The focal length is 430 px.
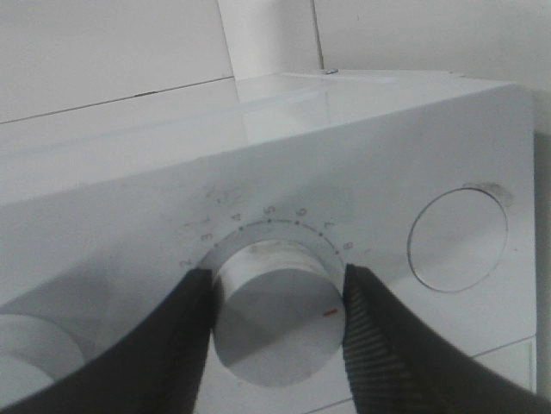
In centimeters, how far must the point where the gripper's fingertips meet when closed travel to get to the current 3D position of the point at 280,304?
1.0

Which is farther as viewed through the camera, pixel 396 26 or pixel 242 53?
pixel 242 53

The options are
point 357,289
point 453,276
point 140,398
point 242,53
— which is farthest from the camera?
point 242,53

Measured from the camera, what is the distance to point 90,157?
5.89 inches

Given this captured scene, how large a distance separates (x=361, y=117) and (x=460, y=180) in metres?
0.040

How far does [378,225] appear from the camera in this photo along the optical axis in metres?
0.137

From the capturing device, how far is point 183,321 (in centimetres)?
9.0

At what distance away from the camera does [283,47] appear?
0.488 meters

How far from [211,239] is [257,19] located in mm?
523

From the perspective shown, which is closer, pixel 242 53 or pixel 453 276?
pixel 453 276

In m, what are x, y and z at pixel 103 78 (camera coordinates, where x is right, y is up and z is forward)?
(-0.346, 0.225, 0.871)

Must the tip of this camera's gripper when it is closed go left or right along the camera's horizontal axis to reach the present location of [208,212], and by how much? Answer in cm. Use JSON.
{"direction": "left", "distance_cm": 1.9}

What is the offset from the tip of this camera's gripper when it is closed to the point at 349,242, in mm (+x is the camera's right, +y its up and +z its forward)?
(23, 15, 15)

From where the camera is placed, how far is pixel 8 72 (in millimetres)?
836

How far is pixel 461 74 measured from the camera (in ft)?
0.622

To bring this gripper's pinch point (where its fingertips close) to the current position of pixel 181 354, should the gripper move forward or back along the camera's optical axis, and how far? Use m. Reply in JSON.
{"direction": "back", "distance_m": 0.033}

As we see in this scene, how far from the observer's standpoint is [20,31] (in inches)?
32.32

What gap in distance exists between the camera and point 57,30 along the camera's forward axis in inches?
32.83

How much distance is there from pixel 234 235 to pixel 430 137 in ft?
0.222

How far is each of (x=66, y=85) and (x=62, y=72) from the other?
0.027 m

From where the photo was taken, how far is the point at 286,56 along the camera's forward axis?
49.1 centimetres

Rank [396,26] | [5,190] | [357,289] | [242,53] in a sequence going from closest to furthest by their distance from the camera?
[357,289]
[5,190]
[396,26]
[242,53]

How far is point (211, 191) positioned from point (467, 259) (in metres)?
0.091

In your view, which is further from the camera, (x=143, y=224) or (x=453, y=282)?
(x=453, y=282)

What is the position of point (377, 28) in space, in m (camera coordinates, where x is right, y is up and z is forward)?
(0.062, 0.098, 0.262)

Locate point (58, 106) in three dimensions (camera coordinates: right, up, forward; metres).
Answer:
(-0.436, 0.167, 0.868)

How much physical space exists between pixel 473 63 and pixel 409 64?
54mm
